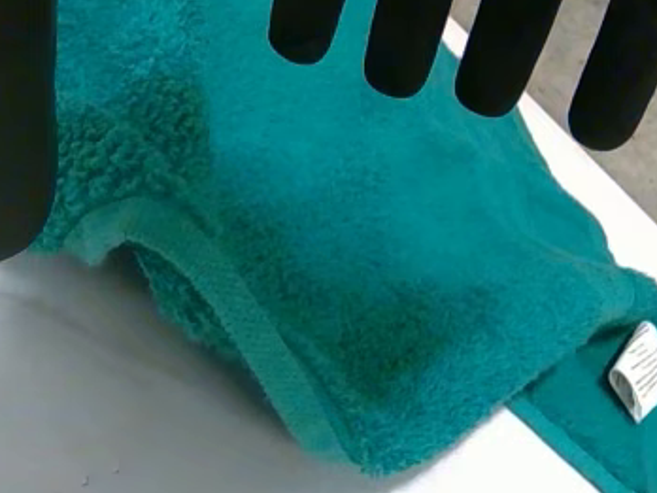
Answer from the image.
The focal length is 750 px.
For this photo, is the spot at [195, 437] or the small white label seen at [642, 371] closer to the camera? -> spot at [195, 437]
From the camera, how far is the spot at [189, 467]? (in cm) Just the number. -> 15.4
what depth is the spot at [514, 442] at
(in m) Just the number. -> 0.221
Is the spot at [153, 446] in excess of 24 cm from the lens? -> No
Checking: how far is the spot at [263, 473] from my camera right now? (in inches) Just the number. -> 6.4
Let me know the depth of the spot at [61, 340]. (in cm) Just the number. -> 15.5
